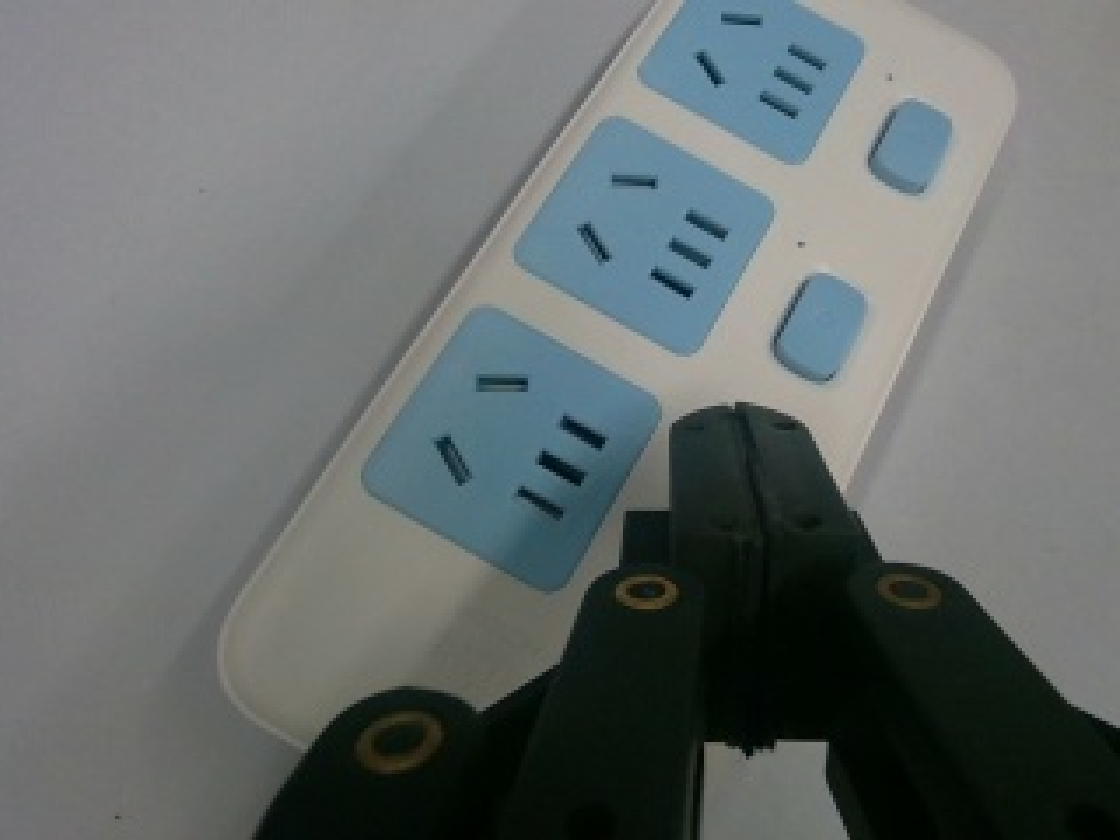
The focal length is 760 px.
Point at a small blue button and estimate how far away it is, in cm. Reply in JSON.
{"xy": [813, 341], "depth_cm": 12.7}
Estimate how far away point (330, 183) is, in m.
0.154
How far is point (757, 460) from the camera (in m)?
0.090
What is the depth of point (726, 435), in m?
0.098
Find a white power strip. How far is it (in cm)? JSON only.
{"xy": [705, 271], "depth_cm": 13.0}
